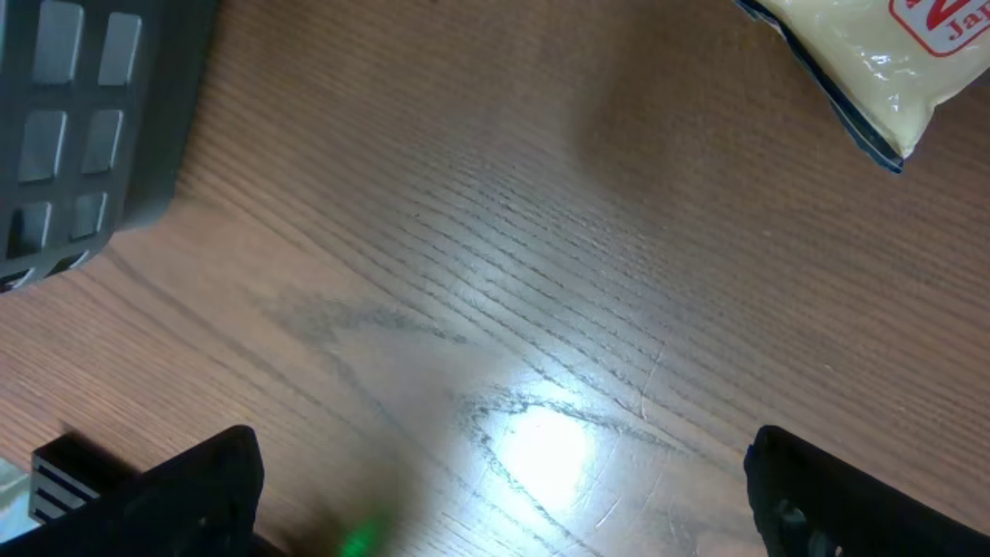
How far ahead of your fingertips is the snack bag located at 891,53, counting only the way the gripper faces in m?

0.072 m in the pointing direction.

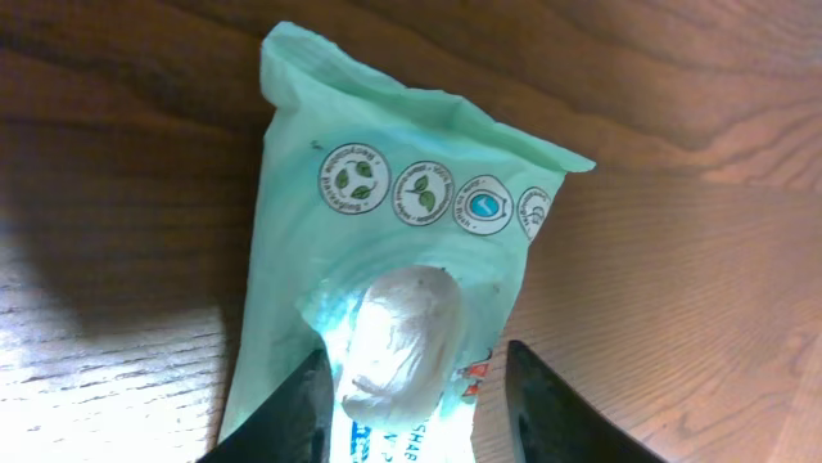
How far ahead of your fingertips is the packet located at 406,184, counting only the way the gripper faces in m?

0.013 m in the pointing direction.

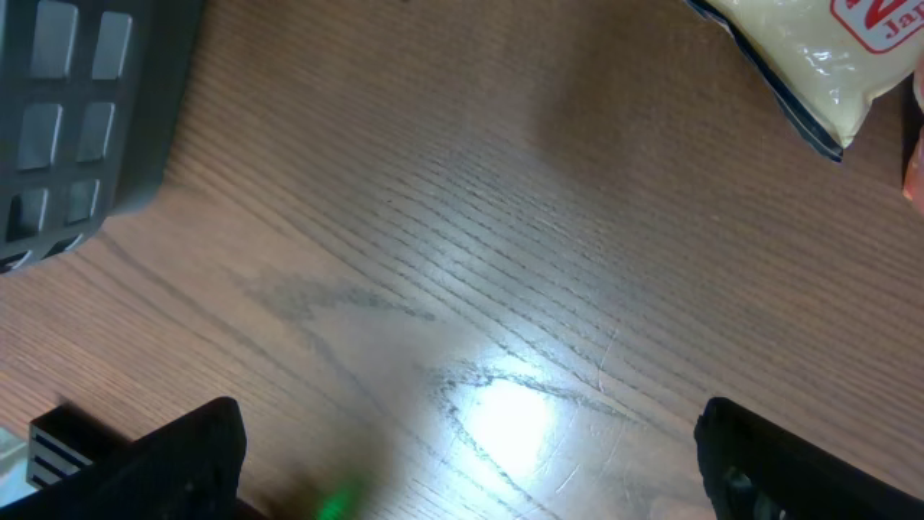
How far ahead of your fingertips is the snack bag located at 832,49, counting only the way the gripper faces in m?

0.072 m in the pointing direction.

